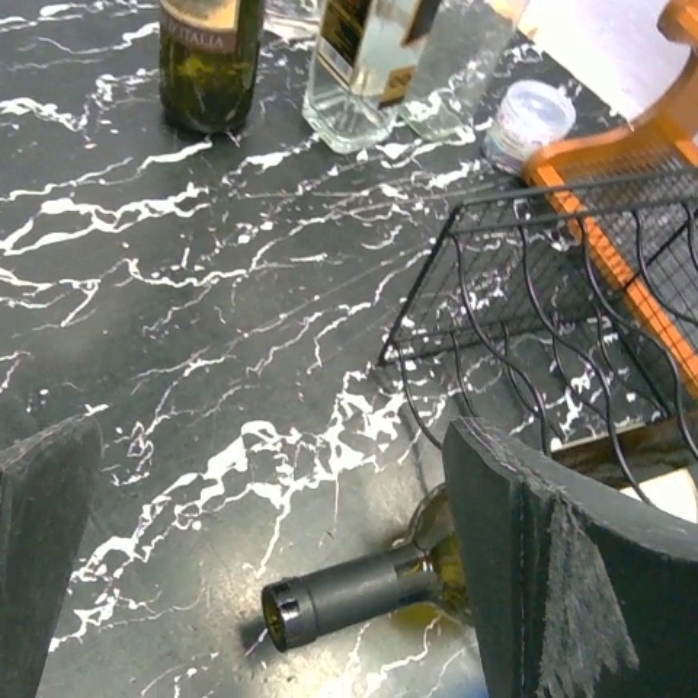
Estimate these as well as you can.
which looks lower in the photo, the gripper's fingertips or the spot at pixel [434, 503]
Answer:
The spot at pixel [434, 503] is lower in the photo.
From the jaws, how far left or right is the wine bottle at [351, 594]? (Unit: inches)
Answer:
1.1 in to the right, roughly.
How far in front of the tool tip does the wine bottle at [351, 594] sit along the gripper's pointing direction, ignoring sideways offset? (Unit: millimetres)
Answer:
15 mm forward.
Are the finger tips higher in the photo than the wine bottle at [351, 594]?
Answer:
Yes.
